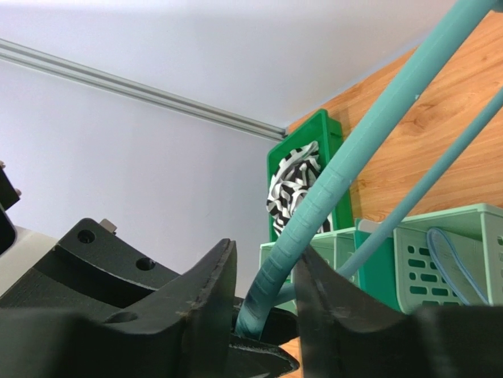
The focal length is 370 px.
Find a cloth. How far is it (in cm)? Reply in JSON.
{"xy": [297, 173], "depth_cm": 83.8}
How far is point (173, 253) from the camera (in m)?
0.901
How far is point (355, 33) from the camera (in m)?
0.692
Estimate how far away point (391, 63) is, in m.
0.753
